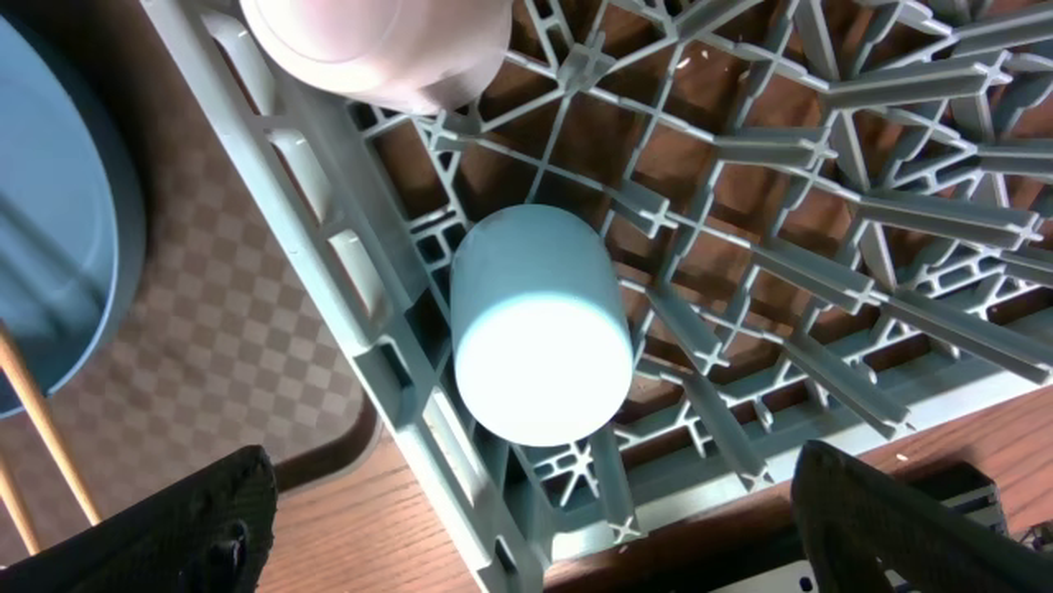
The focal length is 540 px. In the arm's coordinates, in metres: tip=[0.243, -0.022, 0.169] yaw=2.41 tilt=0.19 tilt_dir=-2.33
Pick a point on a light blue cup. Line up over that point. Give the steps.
Light blue cup: at (540, 326)
Spot straight below the gripper: (521, 349)
Error right in the picture ≈ 0.005 m
Error up in the picture ≈ 0.008 m
Picture right, in the arm's axes = (cos(yaw), sin(yaw)) = (cos(2.41), sin(2.41)) = (-0.744, 0.668)
Picture up, in the arm's axes = (-sin(yaw), cos(yaw)) = (-0.668, -0.744)
Move = error right × picture right + error up × picture up = 0.005 × (-0.744, 0.668) + 0.008 × (-0.668, -0.744) = (-0.009, -0.003) m
New position = tip + move = (0.243, -0.022) + (-0.009, -0.003) = (0.234, -0.025) m
Length of the move = √((-0.009)² + (-0.003)²) = 0.009 m
Lined up already (within 0.02 m)? 0.009 < 0.02, so yes
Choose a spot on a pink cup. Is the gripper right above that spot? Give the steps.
Pink cup: at (379, 40)
Spot straight below the gripper: (521, 349)
Error right in the picture ≈ -0.039 m
Error up in the picture ≈ 0.088 m
Picture right, in the arm's axes = (cos(yaw), sin(yaw)) = (cos(2.41), sin(2.41)) = (-0.744, 0.668)
Picture up, in the arm's axes = (-sin(yaw), cos(yaw)) = (-0.668, -0.744)
Move = error right × picture right + error up × picture up = -0.039 × (-0.744, 0.668) + 0.088 × (-0.668, -0.744) = (-0.030, -0.092) m
New position = tip + move = (0.243, -0.022) + (-0.030, -0.092) = (0.213, -0.114) m
Length of the move = √((-0.030)² + (-0.092)²) = 0.097 m
Lined up (within 0.02 m)? 0.097 ≥ 0.02, so no
